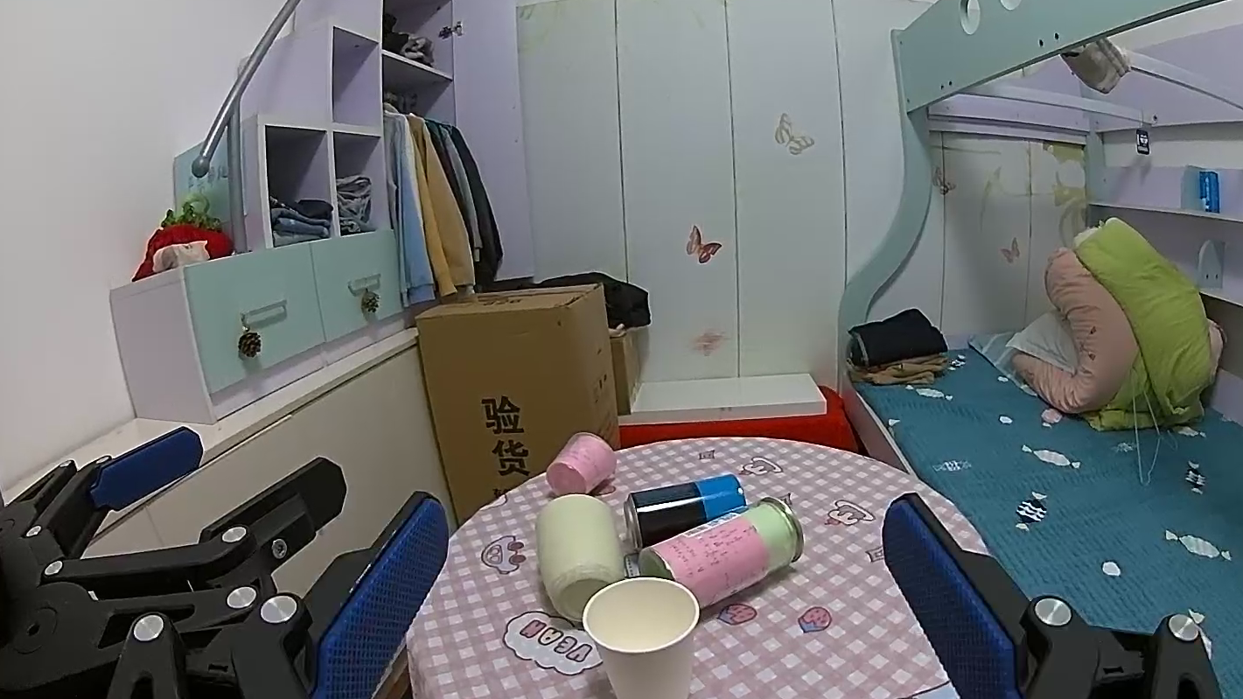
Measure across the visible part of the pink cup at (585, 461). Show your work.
Physical size ≈ 8.9 cm
Opposite edges: (555, 493), (606, 441)
Apparent size = √((606 - 555)² + (493 - 441)²) = 73 px
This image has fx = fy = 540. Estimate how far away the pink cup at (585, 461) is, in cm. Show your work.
Depth = focal length · physical size / apparent size = 540 · 8.9 / 73 = 65.8 cm
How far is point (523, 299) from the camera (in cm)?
136.1
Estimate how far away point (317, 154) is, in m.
1.079
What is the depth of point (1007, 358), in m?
1.617
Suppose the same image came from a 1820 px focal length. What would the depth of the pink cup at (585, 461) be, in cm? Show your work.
Depth = focal length · physical size / apparent size = 1820 · 8.9 / 73 = 221.9 cm
